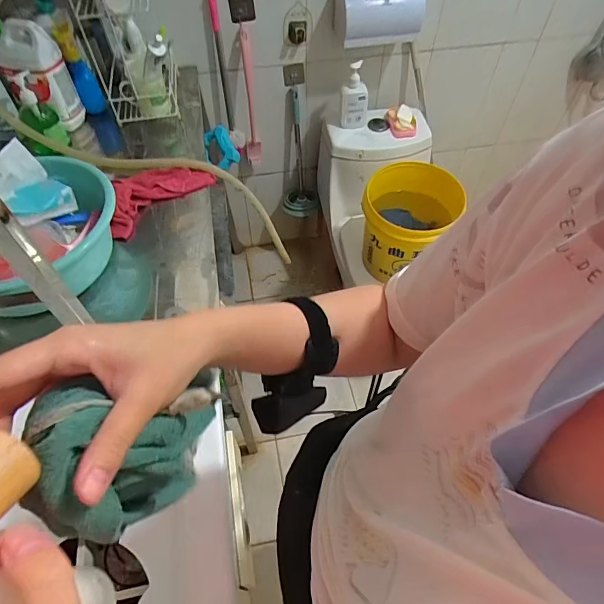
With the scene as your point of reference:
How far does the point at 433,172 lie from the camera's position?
119.4cm

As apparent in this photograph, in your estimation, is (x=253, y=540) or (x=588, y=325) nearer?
(x=588, y=325)

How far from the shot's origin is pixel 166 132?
1.138 metres

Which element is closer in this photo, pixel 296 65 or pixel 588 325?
pixel 588 325

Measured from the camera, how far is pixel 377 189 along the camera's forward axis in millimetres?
1199

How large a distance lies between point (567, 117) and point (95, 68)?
163.6cm

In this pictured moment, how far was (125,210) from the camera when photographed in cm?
91.5

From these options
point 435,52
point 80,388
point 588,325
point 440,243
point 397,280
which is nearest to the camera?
point 588,325

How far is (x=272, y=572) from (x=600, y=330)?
1.268 meters

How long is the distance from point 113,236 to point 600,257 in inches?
33.43

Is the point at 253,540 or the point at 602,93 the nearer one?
the point at 253,540

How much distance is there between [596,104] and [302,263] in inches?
49.26

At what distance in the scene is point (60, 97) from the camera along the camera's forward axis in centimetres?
101.2

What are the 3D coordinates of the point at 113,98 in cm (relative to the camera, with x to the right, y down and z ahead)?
(-45.9, -49.4, 104.4)

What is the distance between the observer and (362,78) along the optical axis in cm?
131.9

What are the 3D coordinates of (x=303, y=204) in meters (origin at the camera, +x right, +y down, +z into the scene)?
(0.006, -0.393, 1.737)

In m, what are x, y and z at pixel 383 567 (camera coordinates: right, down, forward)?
(0.059, 0.191, 0.310)

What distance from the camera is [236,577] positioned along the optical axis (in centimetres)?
78.2

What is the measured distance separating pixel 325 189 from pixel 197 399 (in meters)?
1.351

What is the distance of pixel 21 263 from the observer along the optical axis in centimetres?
55.9

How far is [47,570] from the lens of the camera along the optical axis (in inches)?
6.33

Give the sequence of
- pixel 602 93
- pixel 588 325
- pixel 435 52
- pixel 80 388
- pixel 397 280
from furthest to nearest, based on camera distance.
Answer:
pixel 602 93 > pixel 435 52 > pixel 397 280 > pixel 80 388 > pixel 588 325

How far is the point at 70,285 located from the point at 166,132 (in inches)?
23.45
